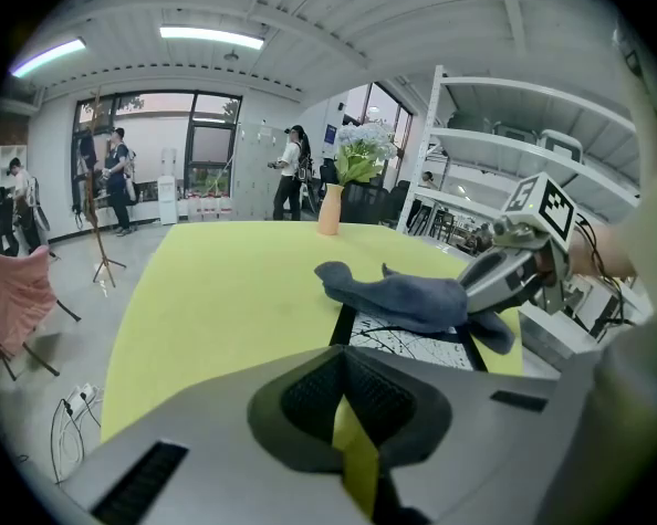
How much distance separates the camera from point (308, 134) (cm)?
333.5 centimeters
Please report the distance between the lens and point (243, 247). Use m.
0.291 meters
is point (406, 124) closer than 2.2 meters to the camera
No
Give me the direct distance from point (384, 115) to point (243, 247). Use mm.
6714 millimeters
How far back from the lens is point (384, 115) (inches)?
172.6 inches
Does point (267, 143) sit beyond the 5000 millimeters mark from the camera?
No
